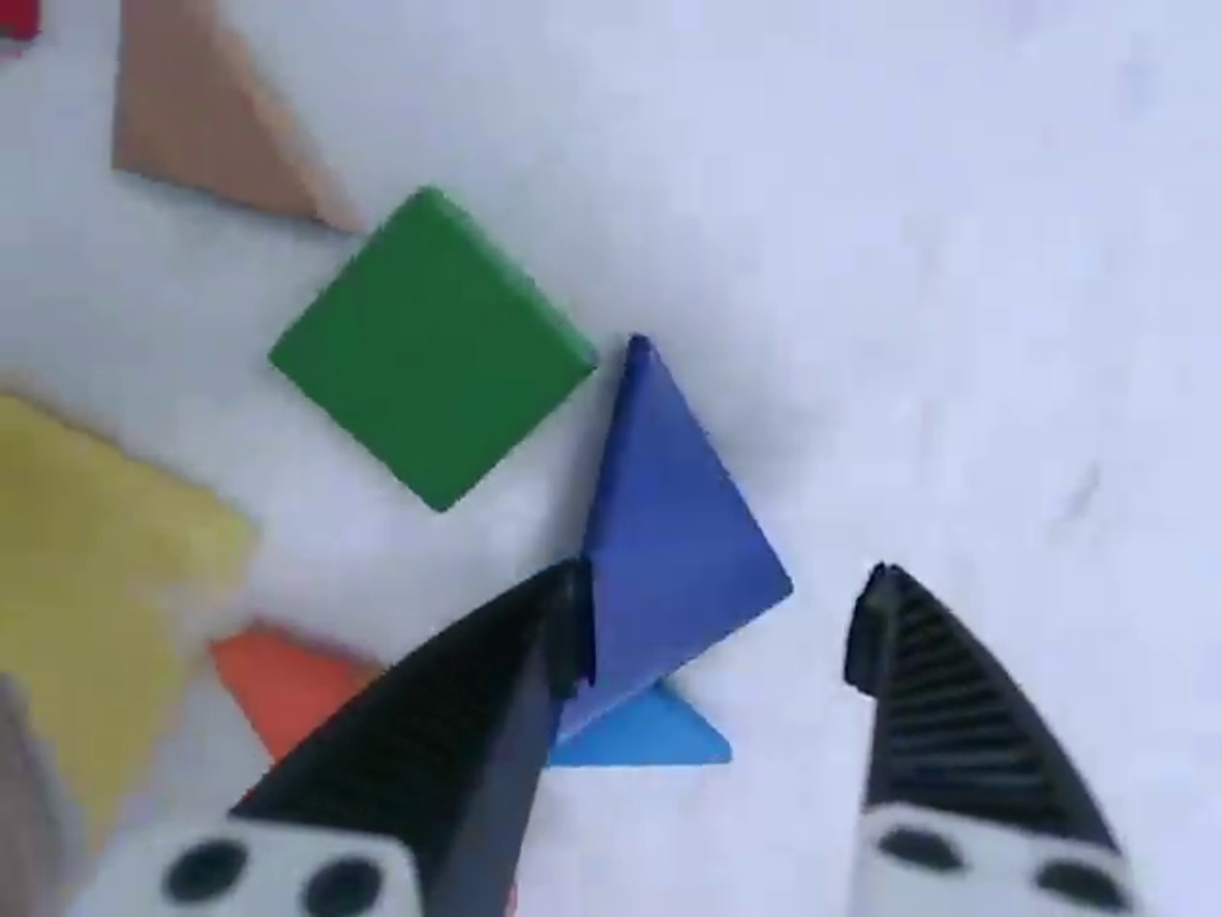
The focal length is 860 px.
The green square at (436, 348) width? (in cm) Around 3.5 cm across.
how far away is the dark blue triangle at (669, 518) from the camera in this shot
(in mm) It's about 130 mm away.
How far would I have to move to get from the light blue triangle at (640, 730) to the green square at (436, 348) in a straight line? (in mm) That's roughly 73 mm.
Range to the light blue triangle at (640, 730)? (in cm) I'd estimate 14.9 cm.
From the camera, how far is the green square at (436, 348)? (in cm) Somewhere near 12.5 cm.
